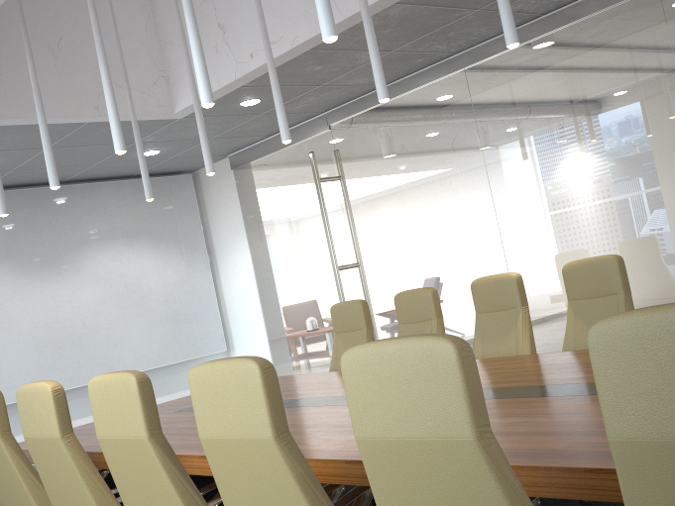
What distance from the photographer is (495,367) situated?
5250 mm

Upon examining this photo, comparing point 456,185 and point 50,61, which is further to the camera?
point 456,185

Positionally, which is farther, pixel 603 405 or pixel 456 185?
pixel 456 185

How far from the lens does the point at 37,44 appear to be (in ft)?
24.9

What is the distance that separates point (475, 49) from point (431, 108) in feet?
2.59

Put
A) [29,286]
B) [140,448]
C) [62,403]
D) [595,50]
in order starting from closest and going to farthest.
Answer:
[140,448] → [62,403] → [595,50] → [29,286]

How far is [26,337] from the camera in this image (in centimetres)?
1013

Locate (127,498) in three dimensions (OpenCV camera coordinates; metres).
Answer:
(-0.88, 1.03, 3.64)

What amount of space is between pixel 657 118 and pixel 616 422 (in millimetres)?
5901

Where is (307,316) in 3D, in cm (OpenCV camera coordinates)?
(-37, 78, 1075)

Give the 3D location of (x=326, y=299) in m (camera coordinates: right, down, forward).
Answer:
(-0.13, 0.55, 10.45)

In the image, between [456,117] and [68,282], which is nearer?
[456,117]

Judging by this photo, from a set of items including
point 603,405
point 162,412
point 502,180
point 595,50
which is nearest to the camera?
point 603,405

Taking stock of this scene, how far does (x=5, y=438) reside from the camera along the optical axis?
4502mm

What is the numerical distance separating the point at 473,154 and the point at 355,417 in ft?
21.2

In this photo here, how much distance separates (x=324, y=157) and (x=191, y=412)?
470 centimetres

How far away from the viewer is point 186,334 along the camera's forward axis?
455 inches

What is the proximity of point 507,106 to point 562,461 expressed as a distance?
19.3ft

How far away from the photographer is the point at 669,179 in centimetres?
718

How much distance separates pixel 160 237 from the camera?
11.5m

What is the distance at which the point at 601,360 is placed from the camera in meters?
1.83

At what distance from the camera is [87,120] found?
7.93 m

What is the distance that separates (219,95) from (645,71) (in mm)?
3675
